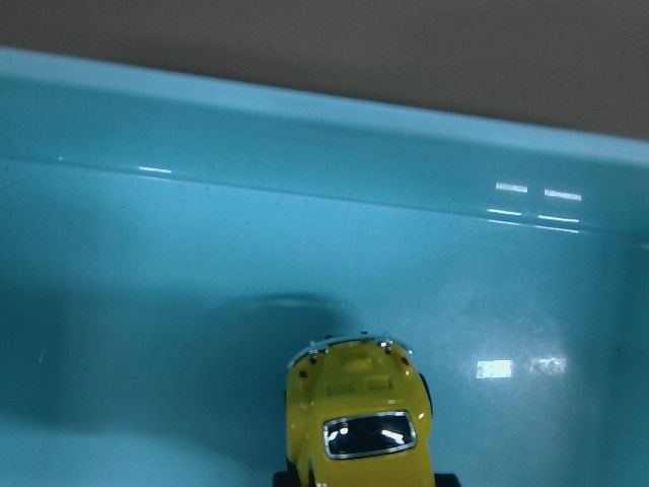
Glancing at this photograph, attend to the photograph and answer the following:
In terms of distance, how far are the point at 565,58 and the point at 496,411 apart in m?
0.142

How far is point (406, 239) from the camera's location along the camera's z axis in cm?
18.0

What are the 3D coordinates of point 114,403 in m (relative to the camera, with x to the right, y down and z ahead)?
(-0.078, 0.060, 0.173)

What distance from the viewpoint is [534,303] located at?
0.185 meters

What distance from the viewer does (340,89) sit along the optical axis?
17.6 centimetres

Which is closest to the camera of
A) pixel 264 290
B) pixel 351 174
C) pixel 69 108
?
pixel 69 108

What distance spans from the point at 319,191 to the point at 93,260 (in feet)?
0.282

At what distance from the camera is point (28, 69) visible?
10.3cm

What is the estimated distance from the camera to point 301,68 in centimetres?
17.5

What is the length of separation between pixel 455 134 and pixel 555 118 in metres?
0.096

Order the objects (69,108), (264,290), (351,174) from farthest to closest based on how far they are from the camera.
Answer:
(264,290) > (351,174) > (69,108)

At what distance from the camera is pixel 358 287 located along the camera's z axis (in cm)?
17.9

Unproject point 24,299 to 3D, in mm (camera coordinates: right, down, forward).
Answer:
(-108, 21, 168)

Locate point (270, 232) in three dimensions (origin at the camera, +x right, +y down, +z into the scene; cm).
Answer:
(-2.0, -0.3, 17.5)

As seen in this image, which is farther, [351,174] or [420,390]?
[351,174]

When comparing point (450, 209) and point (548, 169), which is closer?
point (548, 169)

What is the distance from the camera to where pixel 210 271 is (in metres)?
0.174

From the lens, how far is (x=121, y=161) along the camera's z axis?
16.7 centimetres

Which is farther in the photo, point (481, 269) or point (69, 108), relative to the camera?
point (481, 269)

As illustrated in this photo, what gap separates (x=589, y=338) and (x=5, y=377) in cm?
22.4

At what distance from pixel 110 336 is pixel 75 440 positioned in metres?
0.041

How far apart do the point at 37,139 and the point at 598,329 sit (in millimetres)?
219

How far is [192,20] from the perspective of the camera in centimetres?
17.1
